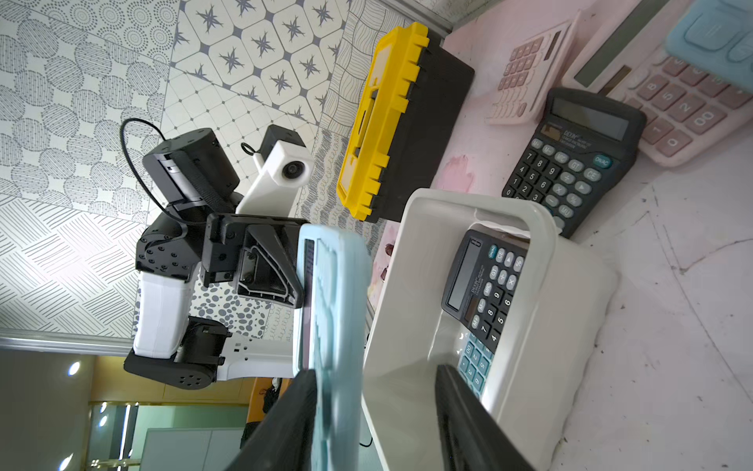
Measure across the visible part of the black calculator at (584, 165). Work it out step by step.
True span ≈ 11.0 cm
Edges: (531, 140), (618, 181)
Apparent span = sqrt((618 - 531)^2 + (181 - 140)^2) = 96 px
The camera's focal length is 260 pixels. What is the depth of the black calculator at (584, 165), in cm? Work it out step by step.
Distance = focal length * true span / apparent span = 260 * 11.0 / 96 = 29.8 cm
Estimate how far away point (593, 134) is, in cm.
27.4
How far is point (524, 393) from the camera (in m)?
0.212
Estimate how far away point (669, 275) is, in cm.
22.3
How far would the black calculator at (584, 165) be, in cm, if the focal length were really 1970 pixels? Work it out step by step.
Distance = focal length * true span / apparent span = 1970 * 11.0 / 96 = 225.7 cm
